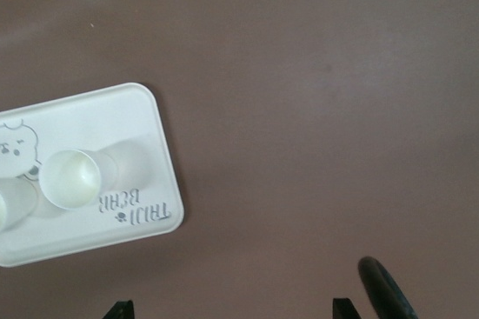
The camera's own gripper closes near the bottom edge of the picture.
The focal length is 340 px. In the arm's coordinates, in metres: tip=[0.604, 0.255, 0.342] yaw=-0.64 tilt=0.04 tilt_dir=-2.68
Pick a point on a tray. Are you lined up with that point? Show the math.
Tray: pixel (112, 121)
Where the gripper would land: (249, 187)
Offset right in the picture ≈ -0.195 m
Offset up in the picture ≈ 0.099 m
Picture right, in the arm's axes = (cos(yaw), sin(yaw)) = (cos(-0.64), sin(-0.64)) = (0.802, -0.597)
Picture up, in the arm's axes = (-sin(yaw), cos(yaw)) = (0.597, 0.802)
Move = offset right × picture right + offset up × picture up = -0.195 × (0.802, -0.597) + 0.099 × (0.597, 0.802) = (-0.097, 0.196) m
Target = tip + move = (0.604, 0.255) + (-0.097, 0.196) = (0.507, 0.451) m
Length of the move = √((-0.097)² + 0.196²) = 0.219 m
Lined up (within 0.02 m)? 0.219 ≥ 0.02, so no
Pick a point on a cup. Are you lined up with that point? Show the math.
Cup: pixel (74, 176)
Where the gripper would land: (249, 187)
Offset right in the picture ≈ -0.237 m
Offset up in the picture ≈ 0.025 m
Picture right, in the arm's axes = (cos(yaw), sin(yaw)) = (cos(-0.64), sin(-0.64)) = (0.802, -0.597)
Picture up, in the arm's axes = (-sin(yaw), cos(yaw)) = (0.597, 0.802)
Move = offset right × picture right + offset up × picture up = -0.237 × (0.802, -0.597) + 0.025 × (0.597, 0.802) = (-0.175, 0.162) m
Target = tip + move = (0.604, 0.255) + (-0.175, 0.162) = (0.429, 0.417) m
Length of the move = √((-0.175)² + 0.162²) = 0.238 m
Lined up (within 0.02 m)? 0.238 ≥ 0.02, so no
